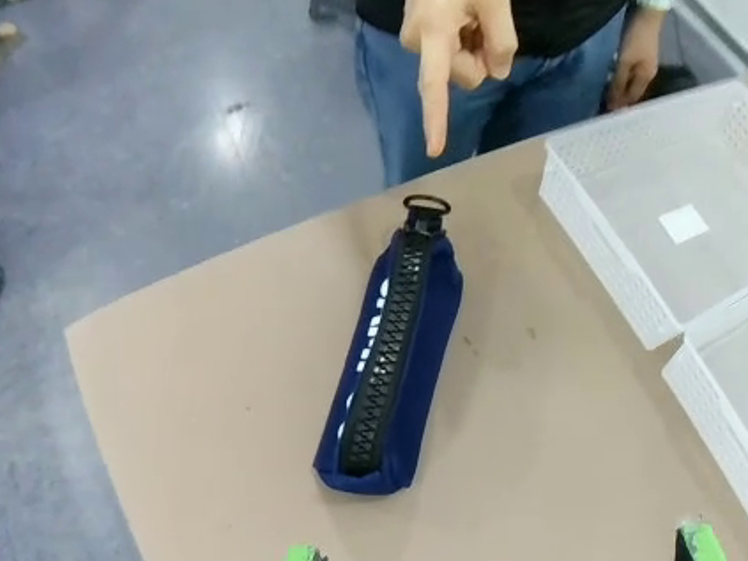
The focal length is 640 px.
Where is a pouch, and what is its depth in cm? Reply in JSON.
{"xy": [391, 356], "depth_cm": 43.0}
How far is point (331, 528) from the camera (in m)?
0.470
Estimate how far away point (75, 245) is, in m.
1.468
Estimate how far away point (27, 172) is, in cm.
153.8
